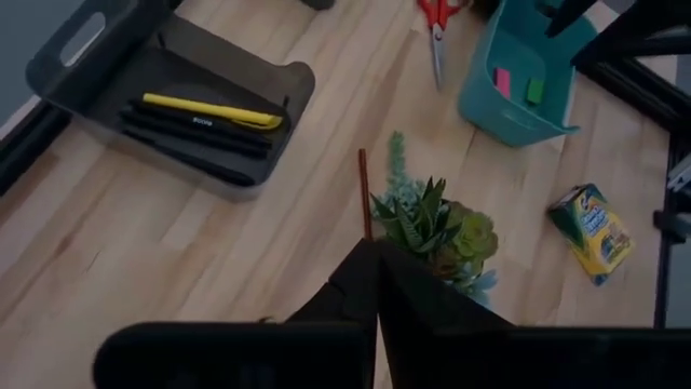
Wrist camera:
If the end effector wanted to touch the yellow pen near (260,120), how should it shift along each of its own axes? Left by 10.3cm, up by 0.6cm, forward by 27.8cm
If I wanted my jaws lined up with the potted plant near (435,228), how far would I slide sideways? Right by 6.5cm
Does the crayon box near (584,217) appear on the right-hand side relative to the gripper? (yes/no) Yes
Tell me whether the jaws would still fall short of the crayon box near (584,217) once pushed 10cm along their axis. (yes/no) Yes
At what distance from the camera does the potted plant near (435,228) appear? Around 30.3cm
